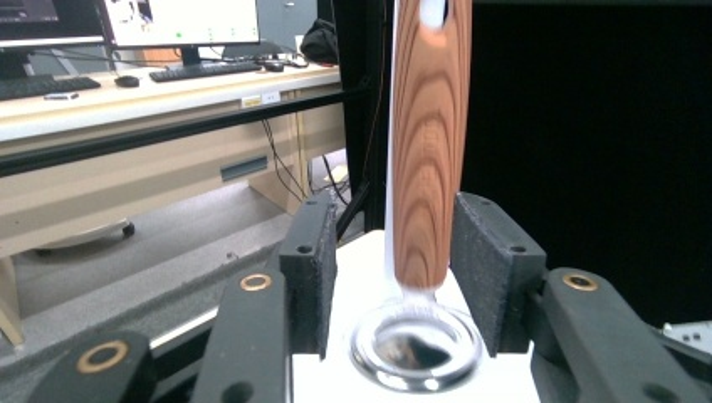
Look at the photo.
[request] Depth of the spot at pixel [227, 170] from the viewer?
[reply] Roughly 153 centimetres.
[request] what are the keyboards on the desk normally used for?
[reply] they're used for typing on a computer.
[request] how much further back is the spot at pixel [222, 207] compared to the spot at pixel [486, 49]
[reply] Roughly 93 centimetres.
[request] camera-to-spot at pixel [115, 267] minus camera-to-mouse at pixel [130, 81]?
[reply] Roughly 27 centimetres.
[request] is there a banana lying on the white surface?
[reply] no, there isn't
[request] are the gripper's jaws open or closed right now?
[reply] the gripper is open, with a gap between its jaws.
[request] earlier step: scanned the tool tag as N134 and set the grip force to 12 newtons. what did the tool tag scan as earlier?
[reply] it scanned as N134
